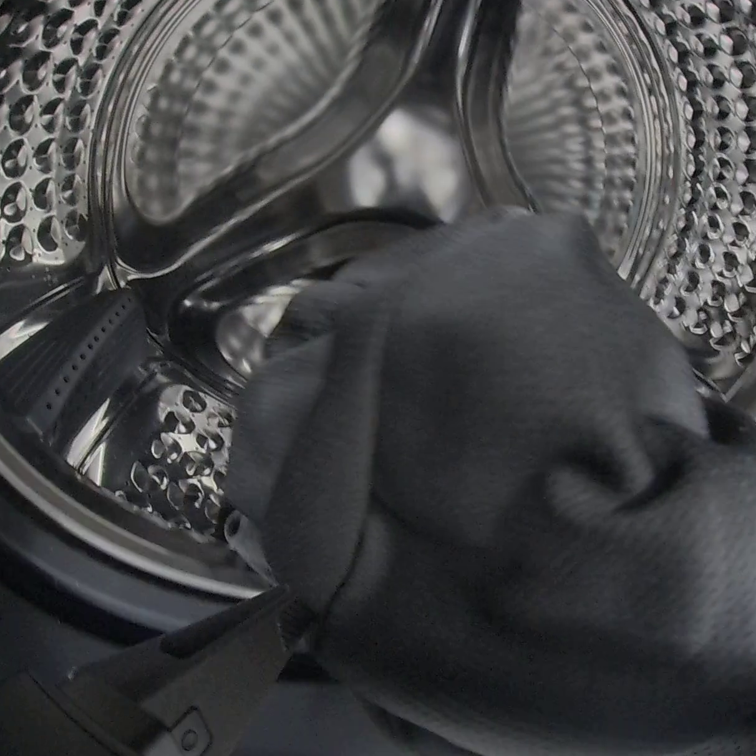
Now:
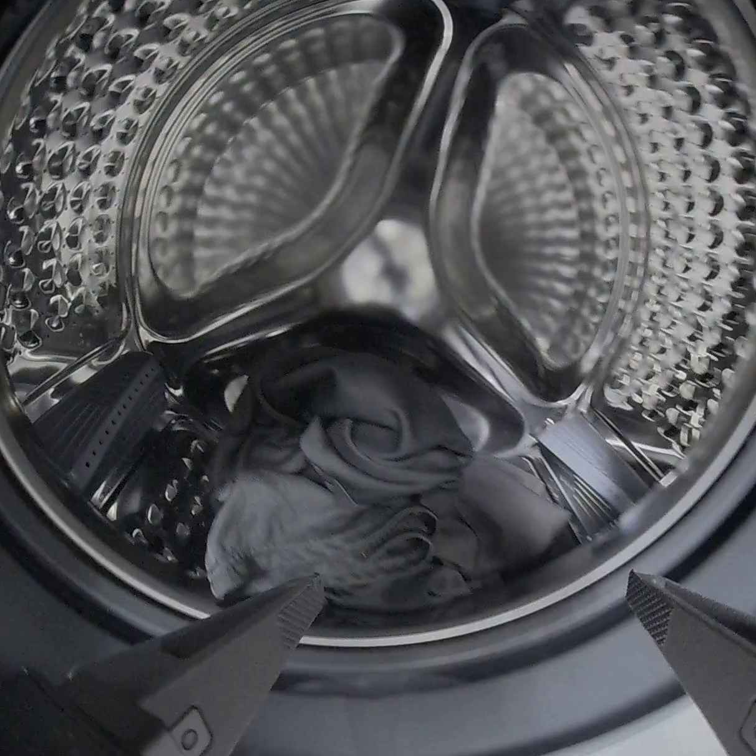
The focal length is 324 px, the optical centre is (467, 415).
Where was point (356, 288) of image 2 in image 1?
[369, 189]
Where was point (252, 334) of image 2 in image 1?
[248, 252]
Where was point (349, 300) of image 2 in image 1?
[361, 202]
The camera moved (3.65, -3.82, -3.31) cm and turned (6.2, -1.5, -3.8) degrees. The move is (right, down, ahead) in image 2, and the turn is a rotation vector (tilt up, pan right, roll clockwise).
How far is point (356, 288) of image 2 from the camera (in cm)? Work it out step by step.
In image 1: (369, 189)
Lens distortion: too large to triangulate
Depth by eye ≈ 24.4 cm
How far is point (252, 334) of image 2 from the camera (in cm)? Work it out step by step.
In image 1: (248, 252)
Lens distortion: too large to triangulate
Depth by eye ≈ 24.9 cm
